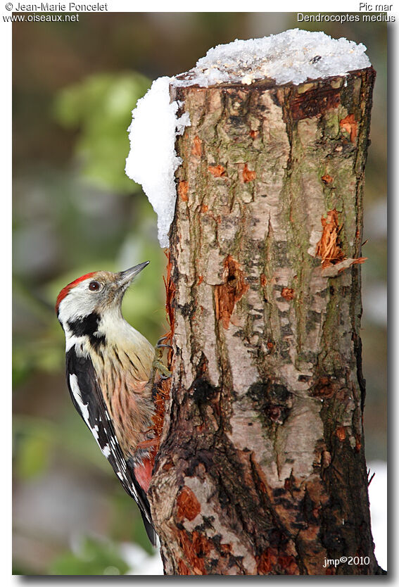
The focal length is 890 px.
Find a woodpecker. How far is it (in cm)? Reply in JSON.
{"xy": [110, 377], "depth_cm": 59.2}
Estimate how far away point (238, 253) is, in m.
0.433
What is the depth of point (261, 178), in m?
0.426
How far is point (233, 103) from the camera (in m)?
0.422
